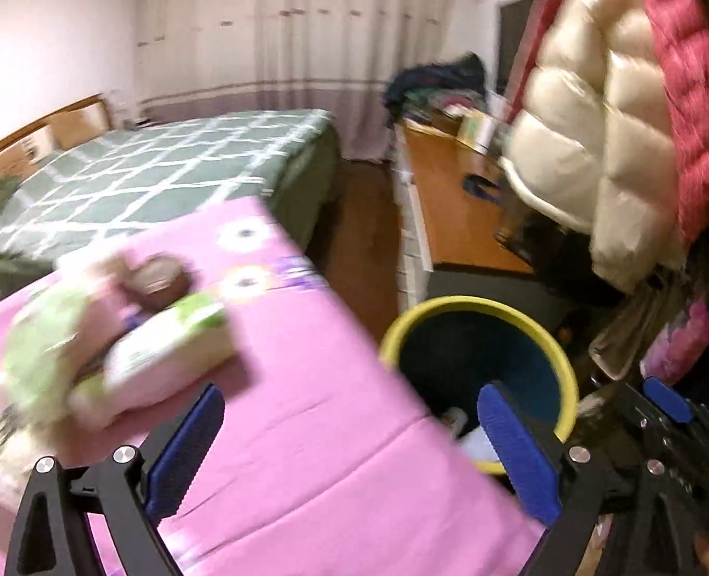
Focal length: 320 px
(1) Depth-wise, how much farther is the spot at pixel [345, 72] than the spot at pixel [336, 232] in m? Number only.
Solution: 0.42
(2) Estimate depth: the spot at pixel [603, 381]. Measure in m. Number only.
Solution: 0.42
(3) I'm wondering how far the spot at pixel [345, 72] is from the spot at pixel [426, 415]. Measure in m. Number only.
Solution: 2.86
